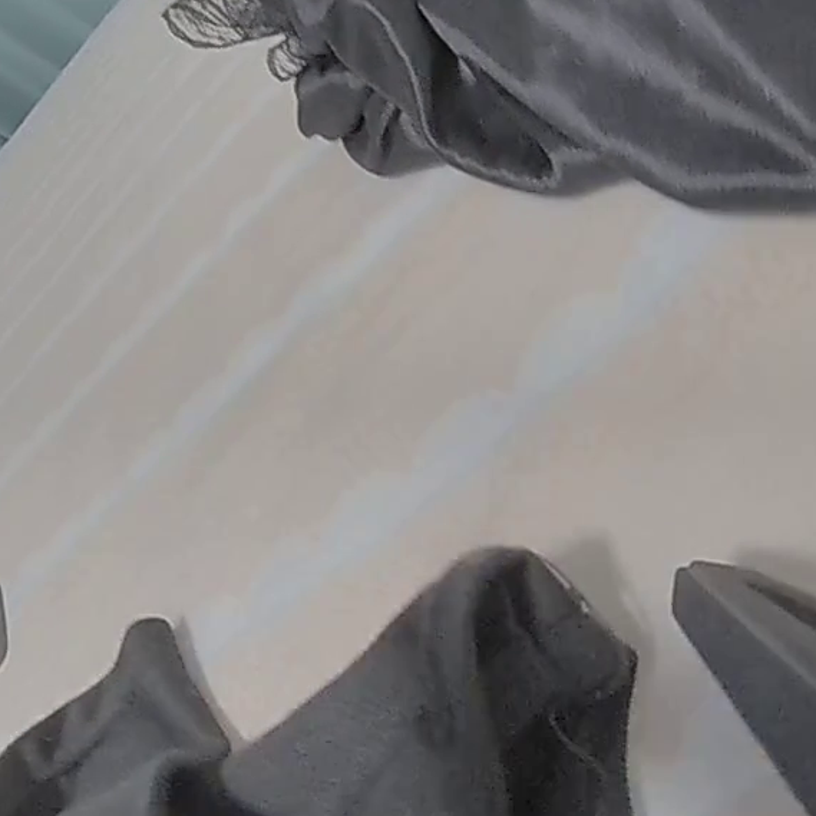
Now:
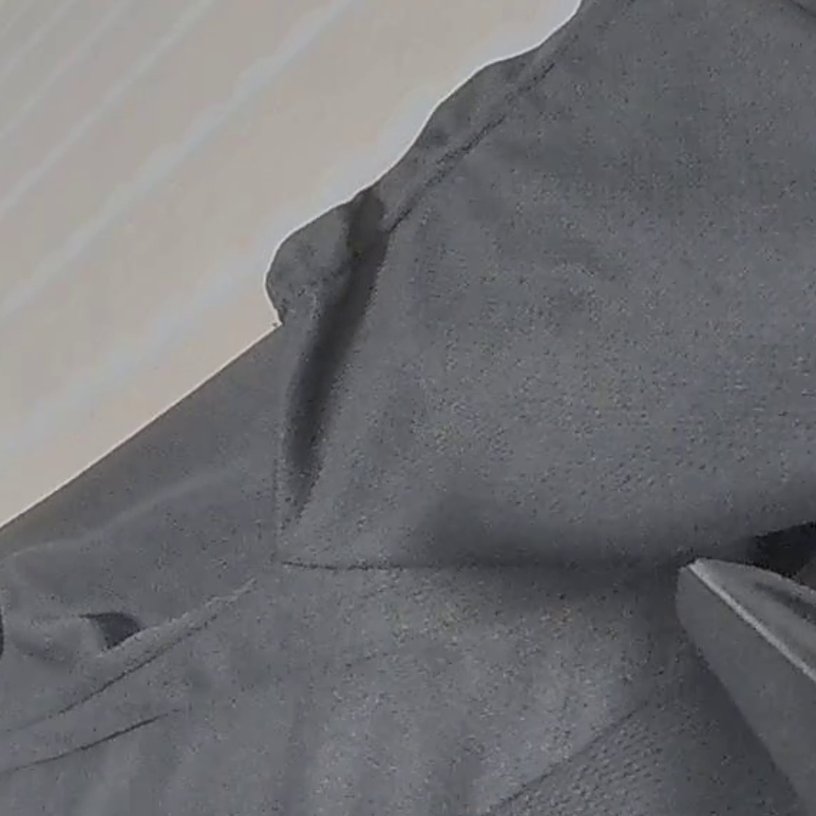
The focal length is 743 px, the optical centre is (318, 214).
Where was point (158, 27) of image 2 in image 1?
out of view
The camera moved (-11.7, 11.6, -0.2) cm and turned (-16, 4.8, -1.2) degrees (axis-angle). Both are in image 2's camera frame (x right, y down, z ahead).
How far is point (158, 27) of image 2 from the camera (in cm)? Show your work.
Match in image 1: out of view, so can't triangulate
Estimated depth ~ 36.5 cm
